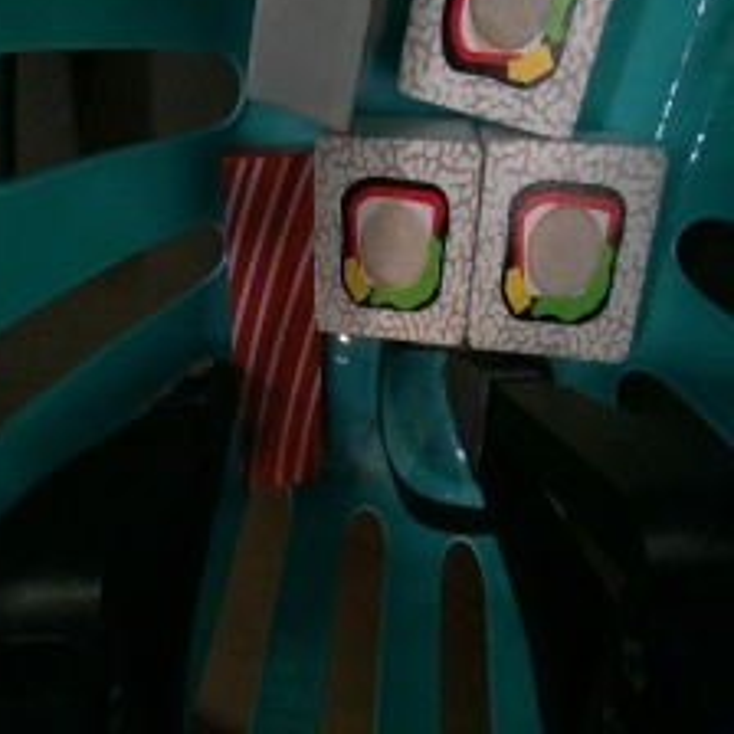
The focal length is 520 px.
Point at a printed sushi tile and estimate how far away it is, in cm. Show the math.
Location: (565, 227)
Edge pixels: (478, 239), (648, 251)
Apparent span = √((648 − 478)² + (251 − 239)²) = 170 px
Physical span ≈ 3.8 cm
Depth = focal length × physical span ÷ apparent span = 520 × 3.8 ÷ 170 = 11.6 cm
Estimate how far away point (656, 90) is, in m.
0.122
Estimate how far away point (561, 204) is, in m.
0.116
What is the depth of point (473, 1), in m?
0.107
